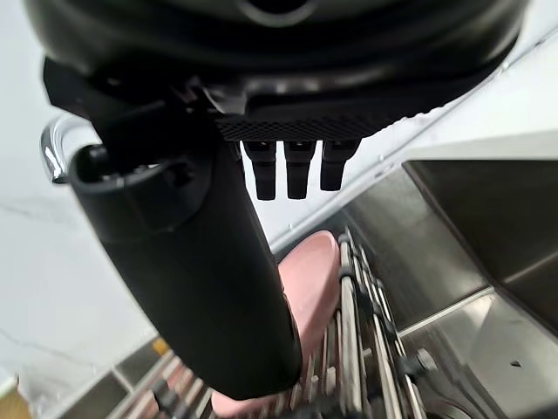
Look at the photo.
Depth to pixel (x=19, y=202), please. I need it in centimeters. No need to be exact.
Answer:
58 centimeters
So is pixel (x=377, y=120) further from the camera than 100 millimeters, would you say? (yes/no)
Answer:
no
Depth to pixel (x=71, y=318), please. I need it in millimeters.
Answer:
676 millimeters
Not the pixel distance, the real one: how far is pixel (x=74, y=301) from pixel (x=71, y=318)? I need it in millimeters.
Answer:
57 millimeters
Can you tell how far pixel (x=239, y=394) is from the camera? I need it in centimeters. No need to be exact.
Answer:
8 centimeters
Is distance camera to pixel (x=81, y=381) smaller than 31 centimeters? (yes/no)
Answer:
no
